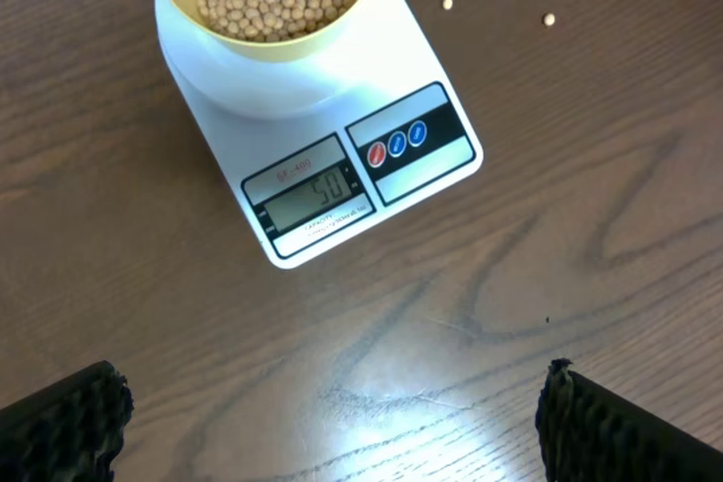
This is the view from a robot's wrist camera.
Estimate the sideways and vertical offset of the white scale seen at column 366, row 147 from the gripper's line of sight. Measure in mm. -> Right: 17 millimetres / up: 5 millimetres
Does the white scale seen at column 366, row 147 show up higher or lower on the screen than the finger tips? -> Higher
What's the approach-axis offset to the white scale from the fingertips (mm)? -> 198 millimetres
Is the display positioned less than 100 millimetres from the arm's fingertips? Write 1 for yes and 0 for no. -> 0
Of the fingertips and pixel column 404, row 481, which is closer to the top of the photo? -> The fingertips
